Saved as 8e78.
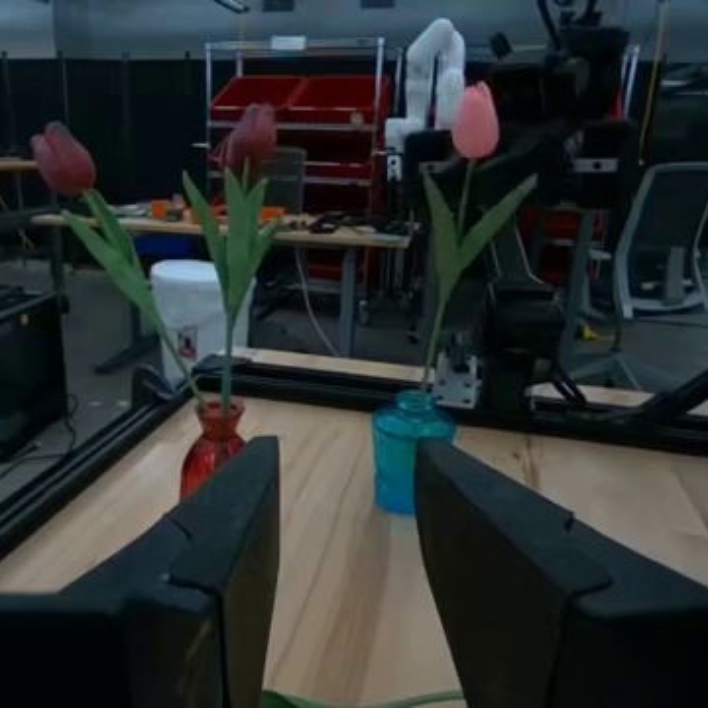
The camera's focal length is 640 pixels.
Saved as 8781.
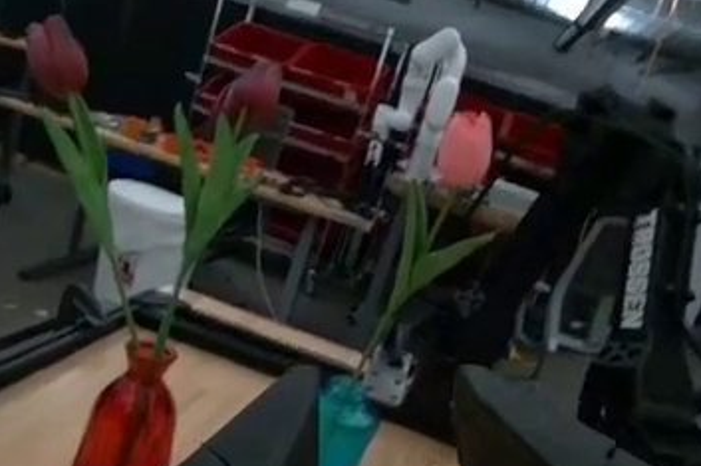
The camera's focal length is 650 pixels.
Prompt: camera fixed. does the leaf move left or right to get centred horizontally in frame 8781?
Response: right

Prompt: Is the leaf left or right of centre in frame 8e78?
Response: right

